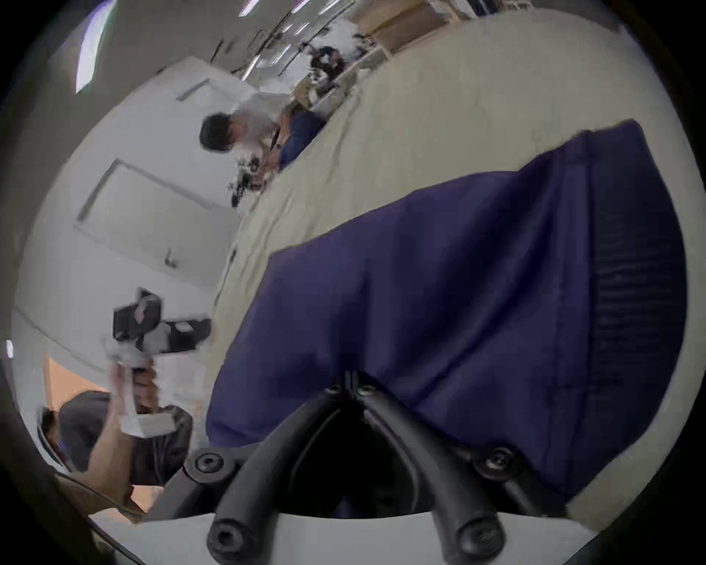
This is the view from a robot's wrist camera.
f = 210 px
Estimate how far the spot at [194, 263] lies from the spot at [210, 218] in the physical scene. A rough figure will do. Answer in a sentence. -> The straight-line distance between the spot at [210, 218] and the spot at [194, 263] is 0.5 meters.
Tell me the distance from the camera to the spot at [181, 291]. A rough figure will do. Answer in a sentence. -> From where the picture was taken, the spot at [181, 291] is about 1.6 meters away.
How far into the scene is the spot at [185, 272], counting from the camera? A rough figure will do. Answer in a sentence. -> The spot at [185, 272] sits 1.6 meters from the camera.
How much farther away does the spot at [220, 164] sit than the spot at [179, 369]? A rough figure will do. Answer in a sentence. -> With the spot at [179, 369] set to zero depth, the spot at [220, 164] sits at 0.6 meters.
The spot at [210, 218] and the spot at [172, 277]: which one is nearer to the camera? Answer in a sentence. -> Checking the spot at [210, 218] against the spot at [172, 277], the one with less depth is the spot at [172, 277].
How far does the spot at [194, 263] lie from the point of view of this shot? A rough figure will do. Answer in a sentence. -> The distance from the camera to the spot at [194, 263] is 1.7 meters.
